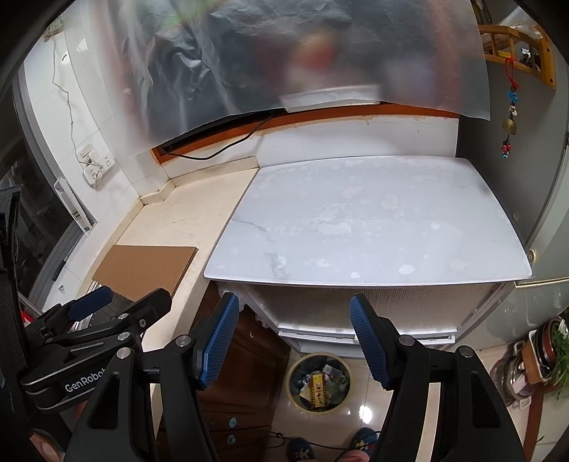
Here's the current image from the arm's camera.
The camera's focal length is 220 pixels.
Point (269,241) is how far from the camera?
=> 17.7 inches
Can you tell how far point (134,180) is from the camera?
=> 29.4 inches
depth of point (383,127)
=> 18.8 inches
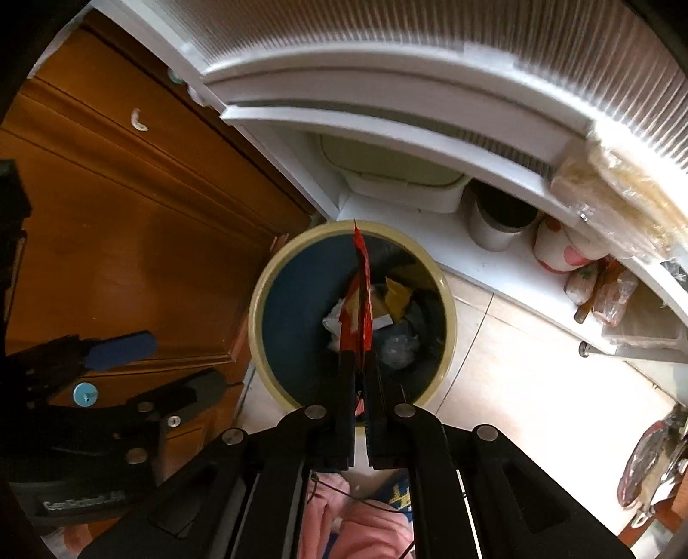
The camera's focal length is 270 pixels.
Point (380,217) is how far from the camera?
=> 16.4 inches
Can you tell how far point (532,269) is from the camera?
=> 13.7 inches
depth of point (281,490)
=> 1.8 inches
